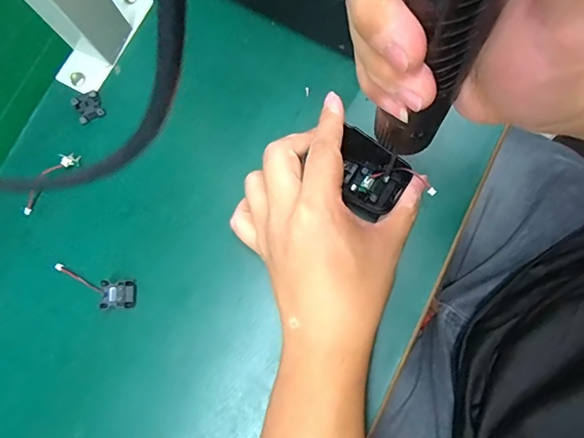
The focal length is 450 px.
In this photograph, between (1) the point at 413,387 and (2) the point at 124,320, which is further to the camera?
(1) the point at 413,387

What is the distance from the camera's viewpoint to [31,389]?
1.072 ft

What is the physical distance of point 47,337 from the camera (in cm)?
33.8

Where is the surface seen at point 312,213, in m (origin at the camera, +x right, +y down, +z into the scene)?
(0.012, -0.003, 0.263)

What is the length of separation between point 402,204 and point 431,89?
13.3cm

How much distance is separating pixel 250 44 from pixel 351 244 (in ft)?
0.65

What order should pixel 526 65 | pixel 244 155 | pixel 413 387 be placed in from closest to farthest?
pixel 526 65
pixel 244 155
pixel 413 387

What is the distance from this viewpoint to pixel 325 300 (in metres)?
0.26

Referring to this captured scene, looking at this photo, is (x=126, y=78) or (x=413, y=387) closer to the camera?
(x=126, y=78)

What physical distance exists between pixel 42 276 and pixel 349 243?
242 mm

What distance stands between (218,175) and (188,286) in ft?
0.29

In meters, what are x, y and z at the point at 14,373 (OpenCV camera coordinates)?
(-0.205, 0.114, 0.331)

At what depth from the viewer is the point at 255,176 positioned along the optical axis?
31.2cm

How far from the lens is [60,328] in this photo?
33.8 cm

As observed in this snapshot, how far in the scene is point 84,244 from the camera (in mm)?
346

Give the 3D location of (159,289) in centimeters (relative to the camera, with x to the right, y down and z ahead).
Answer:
(-9.9, 5.3, 33.5)

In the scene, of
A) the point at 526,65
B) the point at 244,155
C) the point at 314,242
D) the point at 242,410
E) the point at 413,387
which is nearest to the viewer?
the point at 526,65

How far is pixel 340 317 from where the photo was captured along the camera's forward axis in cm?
26.2

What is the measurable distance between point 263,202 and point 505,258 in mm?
277

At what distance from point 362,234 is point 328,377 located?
0.284ft

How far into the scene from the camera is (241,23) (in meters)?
0.37

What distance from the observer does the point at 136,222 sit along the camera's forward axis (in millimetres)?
343

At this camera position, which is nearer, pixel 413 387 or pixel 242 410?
pixel 242 410
